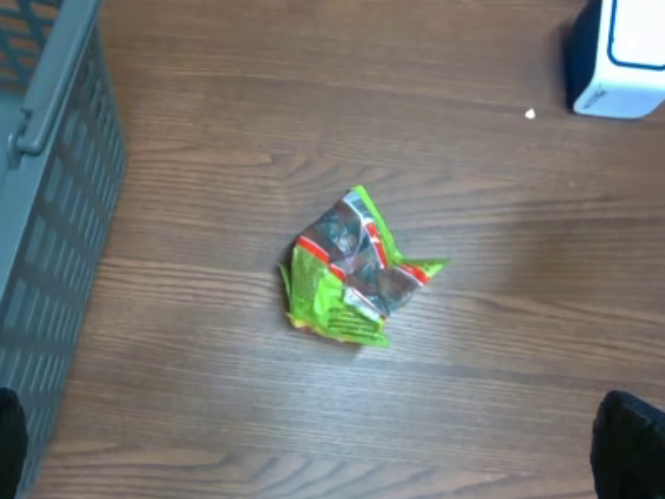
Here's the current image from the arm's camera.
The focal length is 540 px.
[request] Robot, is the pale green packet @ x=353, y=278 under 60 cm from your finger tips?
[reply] Yep.
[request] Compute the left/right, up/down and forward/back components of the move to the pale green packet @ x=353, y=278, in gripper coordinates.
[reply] Right by 4.4 cm, down by 17.9 cm and forward by 34.3 cm.
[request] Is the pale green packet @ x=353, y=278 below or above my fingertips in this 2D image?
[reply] Above.
